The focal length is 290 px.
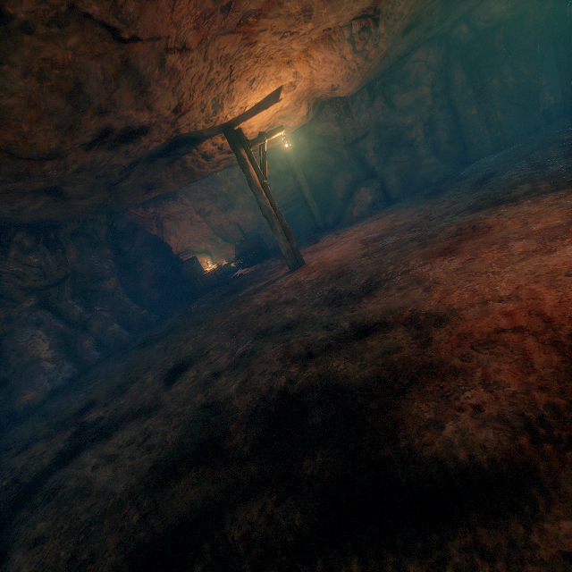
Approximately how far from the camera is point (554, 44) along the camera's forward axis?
12305mm

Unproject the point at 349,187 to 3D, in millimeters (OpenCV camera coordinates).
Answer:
(3191, -4931, 14281)

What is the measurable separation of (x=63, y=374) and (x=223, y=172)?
39.5 ft

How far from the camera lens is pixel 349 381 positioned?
329cm

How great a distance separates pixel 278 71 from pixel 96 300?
11.0 m

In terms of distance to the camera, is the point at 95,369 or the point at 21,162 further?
the point at 95,369

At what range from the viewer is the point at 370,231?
31.2ft

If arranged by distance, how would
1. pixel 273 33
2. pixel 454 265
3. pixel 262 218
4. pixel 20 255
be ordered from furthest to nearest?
pixel 262 218, pixel 20 255, pixel 273 33, pixel 454 265

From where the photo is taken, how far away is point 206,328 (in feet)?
24.9

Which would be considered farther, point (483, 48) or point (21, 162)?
point (483, 48)

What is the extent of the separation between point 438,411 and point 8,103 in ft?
20.4

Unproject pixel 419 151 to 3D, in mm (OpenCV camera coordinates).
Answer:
(6008, -6048, 12859)

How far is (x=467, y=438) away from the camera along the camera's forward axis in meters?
2.13

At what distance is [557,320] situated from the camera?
2707 millimetres

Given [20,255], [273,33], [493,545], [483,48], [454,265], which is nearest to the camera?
[493,545]

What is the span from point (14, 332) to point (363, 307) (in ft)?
36.6

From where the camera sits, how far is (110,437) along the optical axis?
4.62 m

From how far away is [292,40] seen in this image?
21.9 ft

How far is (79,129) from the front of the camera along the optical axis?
4914mm

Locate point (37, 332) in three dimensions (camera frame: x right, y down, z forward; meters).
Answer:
(-8.45, 1.59, 9.71)

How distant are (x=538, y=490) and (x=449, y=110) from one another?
625 inches

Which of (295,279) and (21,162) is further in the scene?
(295,279)

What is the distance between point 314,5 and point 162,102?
3.58 meters
